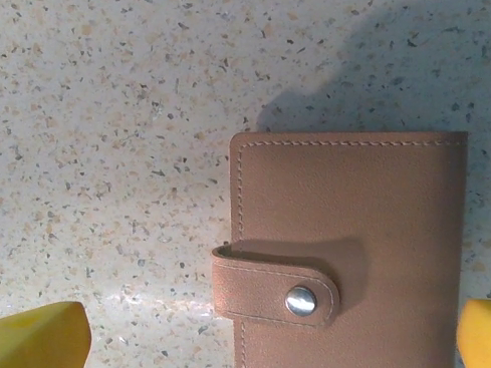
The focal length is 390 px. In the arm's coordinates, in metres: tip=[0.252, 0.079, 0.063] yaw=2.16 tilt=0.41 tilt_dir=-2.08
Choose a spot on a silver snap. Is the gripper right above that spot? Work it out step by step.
Silver snap: pixel (299, 301)
Where the gripper would land: (291, 276)
Offset right in the picture ≈ 0.002 m
Offset up in the picture ≈ -0.007 m
Picture right, in the arm's axes = (cos(yaw), sin(yaw)) = (cos(2.16), sin(2.16)) = (-0.556, 0.831)
Picture up, in the arm's axes = (-sin(yaw), cos(yaw)) = (-0.831, -0.556)
Move = offset right · picture right + offset up · picture up = 0.002 · (-0.556, 0.831) + (-0.007) · (-0.831, -0.556) = (0.005, 0.006) m
Goal = tip + move = (0.252, 0.079) + (0.005, 0.006) = (0.257, 0.085) m
Length of the move = √(0.005² + 0.006²) = 0.008 m
Lined up (within 0.02 m)? 0.008 < 0.02, so yes
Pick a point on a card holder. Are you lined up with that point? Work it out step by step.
Card holder: pixel (335, 277)
Where the gripper would land: (291, 276)
Offset right in the picture ≈ 0.013 m
Offset up in the picture ≈ 0.000 m
Picture right, in the arm's axes = (cos(yaw), sin(yaw)) = (cos(2.16), sin(2.16)) = (-0.556, 0.831)
Picture up, in the arm's axes = (-sin(yaw), cos(yaw)) = (-0.831, -0.556)
Move = offset right · picture right + offset up · picture up = 0.013 · (-0.556, 0.831) + 0.000 · (-0.831, -0.556) = (-0.007, 0.011) m
Goal = tip + move = (0.252, 0.079) + (-0.007, 0.011) = (0.245, 0.090) m
Length of the move = √((-0.007)² + 0.011²) = 0.013 m
Lined up (within 0.02 m)? 0.013 < 0.02, so yes
